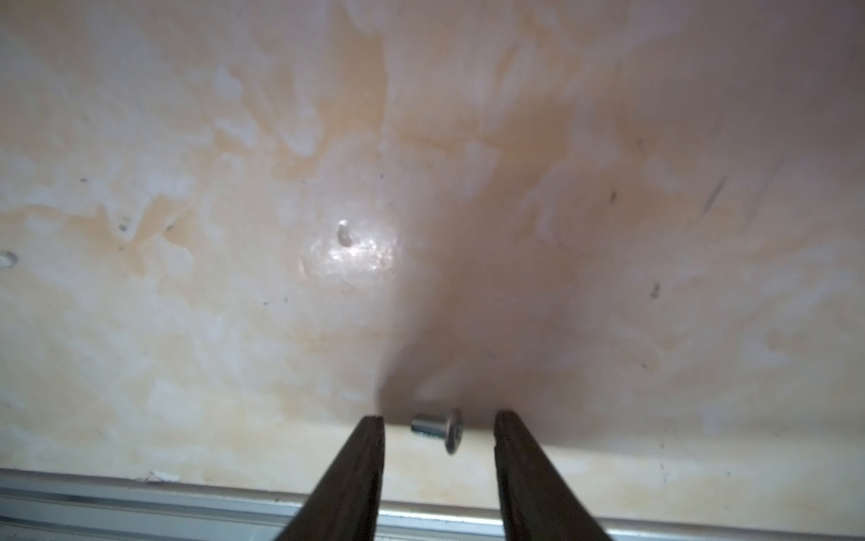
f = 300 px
What is the full left/right, up/down, forward/back move of the jaws toward the screw?
Answer:
The screw is 0.1 inches to the right, 0.1 inches up and 0.1 inches forward.
